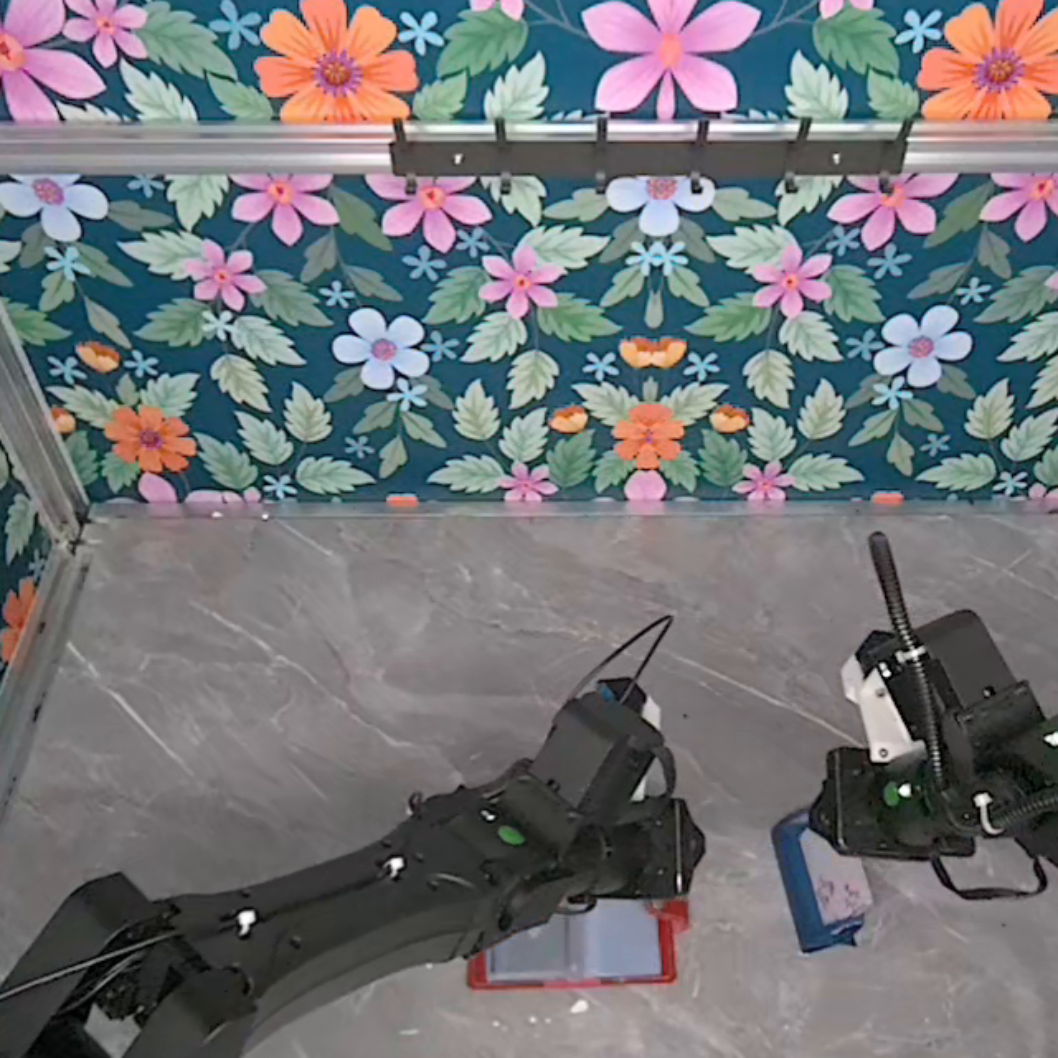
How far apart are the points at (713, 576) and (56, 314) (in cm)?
65.4
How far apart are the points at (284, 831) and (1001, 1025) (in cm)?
58.8
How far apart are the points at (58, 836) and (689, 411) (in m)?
0.684
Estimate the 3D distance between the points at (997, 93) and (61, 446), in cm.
92.1
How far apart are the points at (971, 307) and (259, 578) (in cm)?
71.6
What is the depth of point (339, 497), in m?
1.266
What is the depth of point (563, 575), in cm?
118.5
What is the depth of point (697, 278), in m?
1.068
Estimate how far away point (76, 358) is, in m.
1.133
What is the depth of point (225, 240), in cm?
103.1
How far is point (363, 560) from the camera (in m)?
1.203
